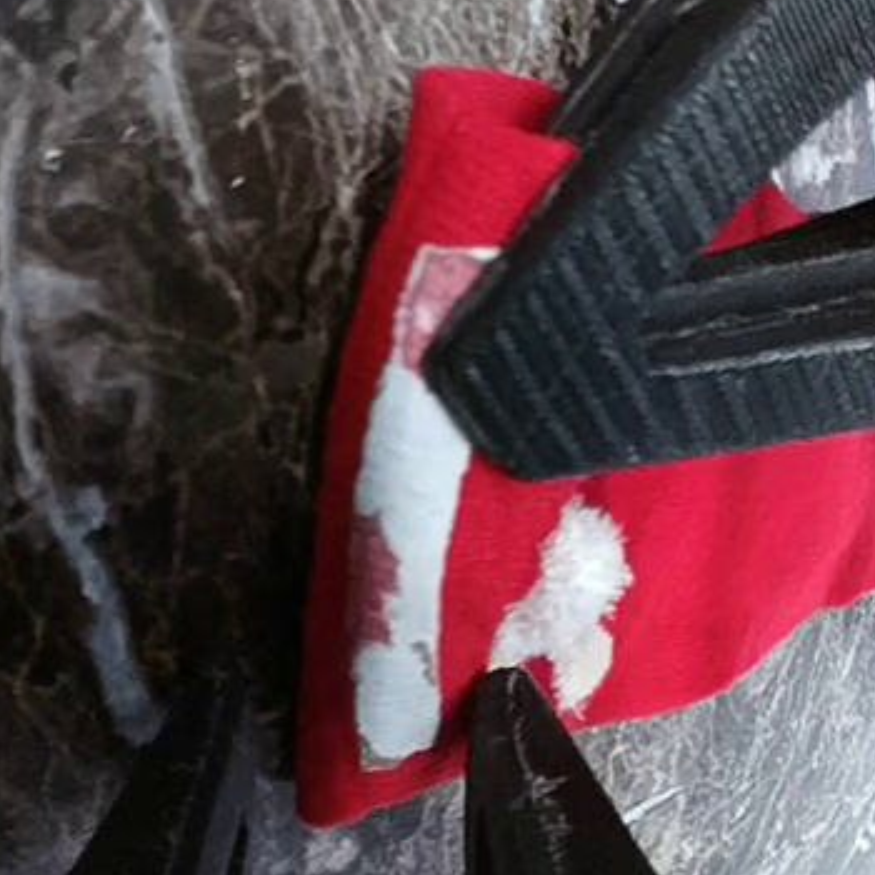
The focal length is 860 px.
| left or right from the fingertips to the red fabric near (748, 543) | Right. |
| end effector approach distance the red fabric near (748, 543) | 4.3cm. |
